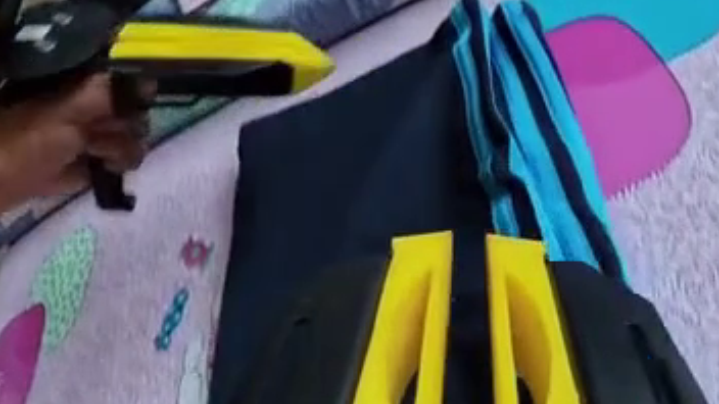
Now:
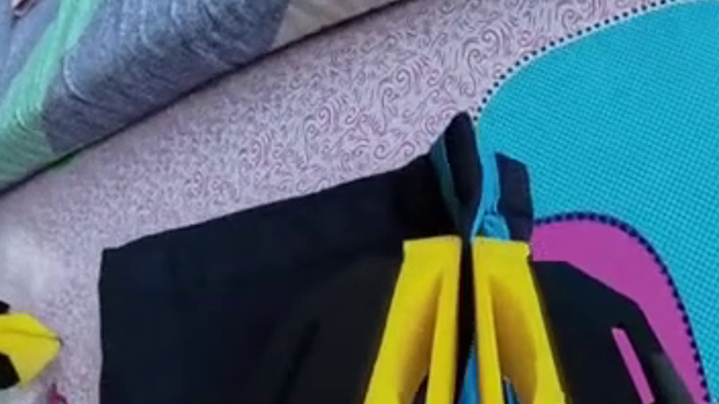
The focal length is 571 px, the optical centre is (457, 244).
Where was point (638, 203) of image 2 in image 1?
[607, 5]
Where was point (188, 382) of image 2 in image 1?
[335, 160]
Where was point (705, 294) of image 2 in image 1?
[649, 25]
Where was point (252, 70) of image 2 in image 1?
[375, 23]
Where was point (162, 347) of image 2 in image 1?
[313, 153]
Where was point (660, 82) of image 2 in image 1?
out of view
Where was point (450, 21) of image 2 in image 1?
out of view
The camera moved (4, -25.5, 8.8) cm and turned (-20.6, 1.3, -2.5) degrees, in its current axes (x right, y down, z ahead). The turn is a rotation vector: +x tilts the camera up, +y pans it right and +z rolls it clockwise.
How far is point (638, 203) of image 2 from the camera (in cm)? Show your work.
Match in image 1: (607, 5)
Lens distortion: too large to triangulate
Depth by eye ≈ 19.1 cm
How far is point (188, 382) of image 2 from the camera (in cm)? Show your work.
Match in image 1: (335, 160)
Lens distortion: too large to triangulate
Depth by eye ≈ 24.6 cm
